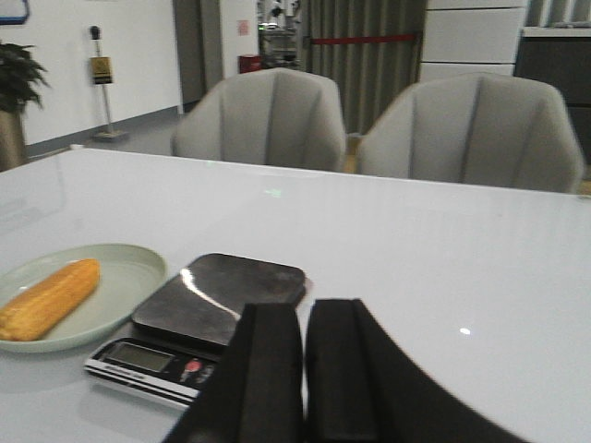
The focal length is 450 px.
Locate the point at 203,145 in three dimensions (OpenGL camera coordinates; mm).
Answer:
(-248, 182, -1266)

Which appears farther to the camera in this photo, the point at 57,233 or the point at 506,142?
the point at 506,142

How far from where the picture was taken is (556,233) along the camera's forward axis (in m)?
0.66

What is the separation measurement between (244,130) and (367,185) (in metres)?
0.55

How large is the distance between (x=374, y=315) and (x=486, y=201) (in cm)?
39.1

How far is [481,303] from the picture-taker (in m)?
0.50

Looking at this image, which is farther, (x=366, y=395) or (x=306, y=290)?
(x=306, y=290)

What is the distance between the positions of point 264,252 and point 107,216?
0.30 metres

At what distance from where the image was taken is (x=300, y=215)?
2.412 feet

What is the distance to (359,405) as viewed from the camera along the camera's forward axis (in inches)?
2.89

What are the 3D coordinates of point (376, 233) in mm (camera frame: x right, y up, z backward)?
(123, -33, -668)

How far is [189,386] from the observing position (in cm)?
36.6

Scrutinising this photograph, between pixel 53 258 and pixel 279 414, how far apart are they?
0.58 meters

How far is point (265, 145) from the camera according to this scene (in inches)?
51.25

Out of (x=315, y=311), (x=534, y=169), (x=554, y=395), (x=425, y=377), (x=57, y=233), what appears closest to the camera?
(x=425, y=377)

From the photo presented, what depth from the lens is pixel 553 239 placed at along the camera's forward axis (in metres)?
0.64

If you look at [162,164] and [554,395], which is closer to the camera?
[554,395]

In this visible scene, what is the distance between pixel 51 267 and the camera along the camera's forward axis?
1.842ft

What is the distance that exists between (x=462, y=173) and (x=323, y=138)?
1.157ft

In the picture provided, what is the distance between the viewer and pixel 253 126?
1.29m

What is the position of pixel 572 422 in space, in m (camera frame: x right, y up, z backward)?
(0.218, -0.165, -0.355)

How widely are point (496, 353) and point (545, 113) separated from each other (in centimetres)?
74.8

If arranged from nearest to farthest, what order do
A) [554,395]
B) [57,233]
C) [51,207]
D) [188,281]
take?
[554,395] → [188,281] → [57,233] → [51,207]
